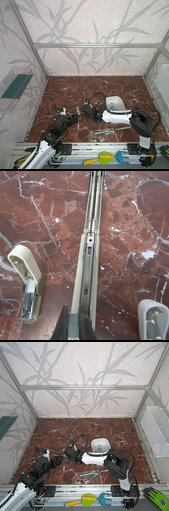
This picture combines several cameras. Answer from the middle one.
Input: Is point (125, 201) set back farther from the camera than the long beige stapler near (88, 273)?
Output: Yes.
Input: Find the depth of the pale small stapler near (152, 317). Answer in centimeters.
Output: 12.5 cm.
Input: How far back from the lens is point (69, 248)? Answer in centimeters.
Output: 17.4 cm.
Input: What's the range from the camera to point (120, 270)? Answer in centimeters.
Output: 16.5 cm.
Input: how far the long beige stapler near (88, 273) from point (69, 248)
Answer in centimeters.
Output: 6.3 cm.
